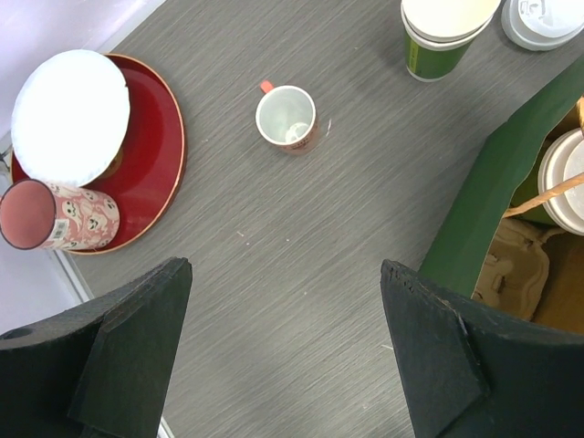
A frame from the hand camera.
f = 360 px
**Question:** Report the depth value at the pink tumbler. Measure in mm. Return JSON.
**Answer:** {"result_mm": 416}

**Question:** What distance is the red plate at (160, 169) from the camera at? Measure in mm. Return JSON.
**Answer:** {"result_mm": 524}

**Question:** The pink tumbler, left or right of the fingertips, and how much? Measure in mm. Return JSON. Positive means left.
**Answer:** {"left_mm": 273}

